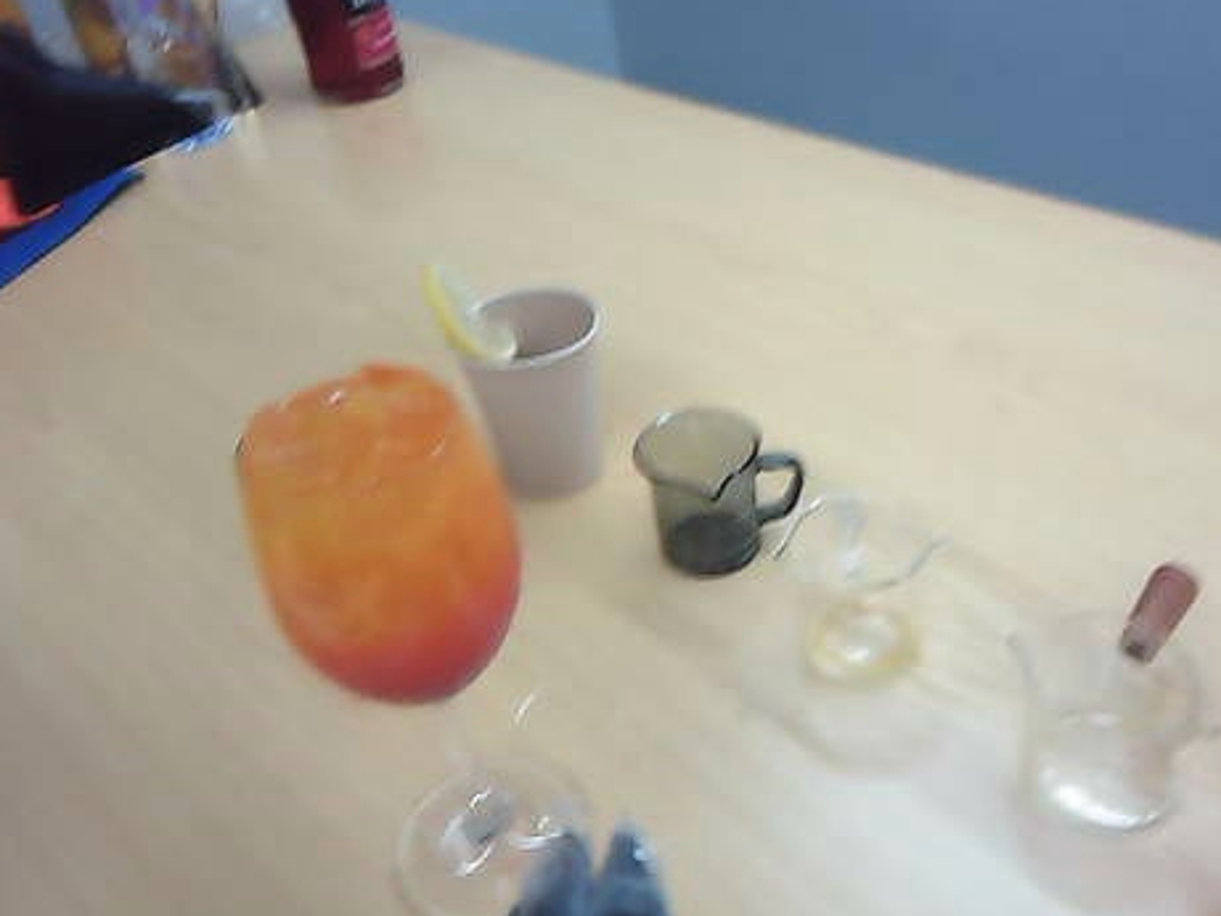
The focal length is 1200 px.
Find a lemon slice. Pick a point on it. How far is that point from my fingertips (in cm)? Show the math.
Where the fingertips would meet: at (602, 856), depth: about 9.6 cm
Lemon slice: at (491, 340), depth: about 60.6 cm
Ahead = object depth - fingertip depth = 60.6 - 9.6 = 51.0 cm
Right of the fingertips: about -10.4 cm
Down from the fingertips: about -6.1 cm
Total distance = sqrt(ahead^2 + right^2 + down^2) = sqrt(51.0^2 + (-10.4)^2 + (-6.1)^2) = 52.4 cm
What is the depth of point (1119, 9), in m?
1.520
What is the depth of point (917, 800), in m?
0.463
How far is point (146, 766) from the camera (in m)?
0.516
